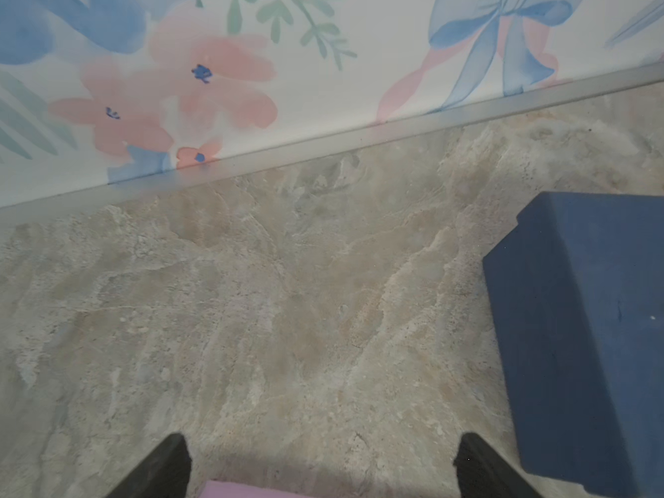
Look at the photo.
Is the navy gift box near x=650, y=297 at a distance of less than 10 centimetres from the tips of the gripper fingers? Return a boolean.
False
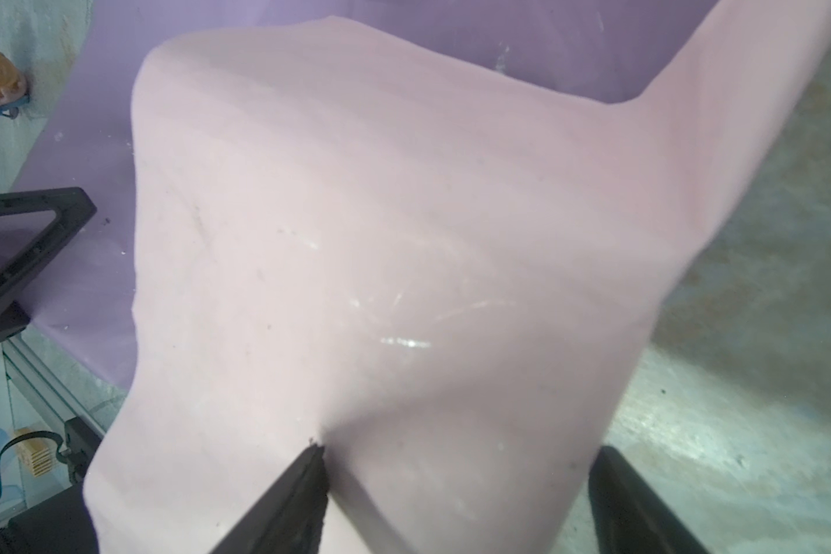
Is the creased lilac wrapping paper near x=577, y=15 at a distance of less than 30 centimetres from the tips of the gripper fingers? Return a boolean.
True
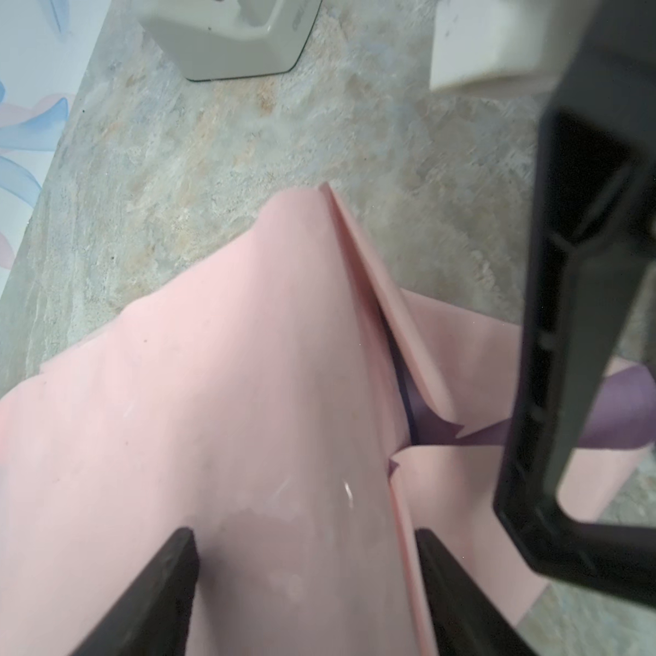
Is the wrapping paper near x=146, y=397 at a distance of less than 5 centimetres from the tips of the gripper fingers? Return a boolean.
False
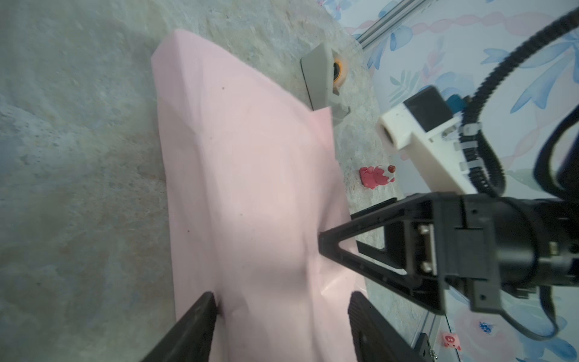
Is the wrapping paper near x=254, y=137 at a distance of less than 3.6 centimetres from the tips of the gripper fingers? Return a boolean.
False
